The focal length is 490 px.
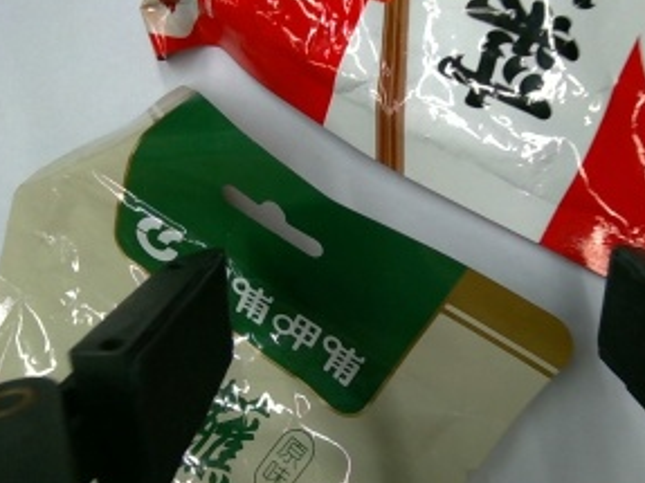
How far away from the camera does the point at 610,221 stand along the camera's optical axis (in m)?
0.103

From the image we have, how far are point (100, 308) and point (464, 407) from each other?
0.098m

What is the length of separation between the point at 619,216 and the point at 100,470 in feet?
0.352

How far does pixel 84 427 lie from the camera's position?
6.6 centimetres

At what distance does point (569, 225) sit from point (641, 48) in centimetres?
4.3

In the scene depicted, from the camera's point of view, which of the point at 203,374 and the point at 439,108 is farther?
the point at 439,108

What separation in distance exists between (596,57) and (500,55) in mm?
21

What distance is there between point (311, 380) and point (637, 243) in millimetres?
80

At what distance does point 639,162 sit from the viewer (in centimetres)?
10.1

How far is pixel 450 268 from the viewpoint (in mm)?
92

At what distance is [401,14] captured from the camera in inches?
4.20

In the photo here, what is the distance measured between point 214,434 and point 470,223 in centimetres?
8.0

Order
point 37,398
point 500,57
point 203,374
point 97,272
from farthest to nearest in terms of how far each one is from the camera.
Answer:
1. point 97,272
2. point 500,57
3. point 203,374
4. point 37,398

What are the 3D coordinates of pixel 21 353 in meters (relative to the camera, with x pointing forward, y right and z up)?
(0.144, -0.083, -0.031)

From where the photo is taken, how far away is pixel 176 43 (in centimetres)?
12.6

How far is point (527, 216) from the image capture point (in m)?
0.108

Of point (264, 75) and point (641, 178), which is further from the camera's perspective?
point (264, 75)

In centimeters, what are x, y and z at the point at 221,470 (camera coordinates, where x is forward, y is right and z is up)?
(12.0, -2.4, -5.5)

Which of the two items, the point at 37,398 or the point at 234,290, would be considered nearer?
the point at 37,398

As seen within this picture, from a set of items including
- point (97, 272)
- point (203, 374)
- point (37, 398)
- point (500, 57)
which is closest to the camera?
point (37, 398)

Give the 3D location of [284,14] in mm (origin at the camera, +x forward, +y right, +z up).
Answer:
(110, -8, 51)

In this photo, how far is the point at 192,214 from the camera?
113mm

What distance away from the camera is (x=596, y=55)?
0.336ft
